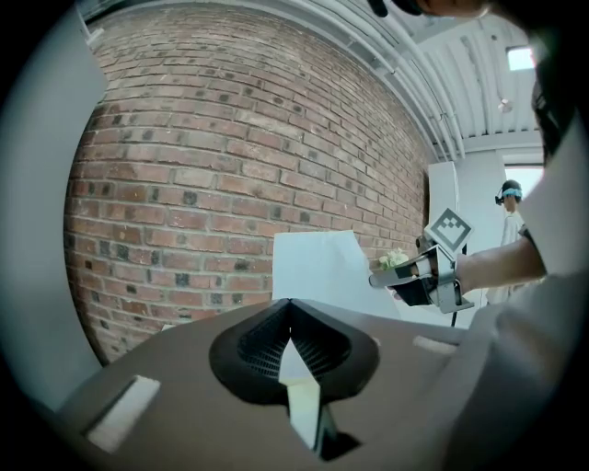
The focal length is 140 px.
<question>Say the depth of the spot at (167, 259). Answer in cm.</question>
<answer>About 31 cm.</answer>
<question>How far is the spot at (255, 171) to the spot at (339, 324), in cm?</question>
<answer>About 44 cm.</answer>
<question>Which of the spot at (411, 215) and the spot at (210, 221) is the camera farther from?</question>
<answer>The spot at (411, 215).</answer>
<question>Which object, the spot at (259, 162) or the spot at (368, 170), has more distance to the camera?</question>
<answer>The spot at (368, 170).</answer>
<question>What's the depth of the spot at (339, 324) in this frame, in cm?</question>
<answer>About 7 cm.</answer>
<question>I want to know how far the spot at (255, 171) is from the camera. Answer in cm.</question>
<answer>About 40 cm.</answer>
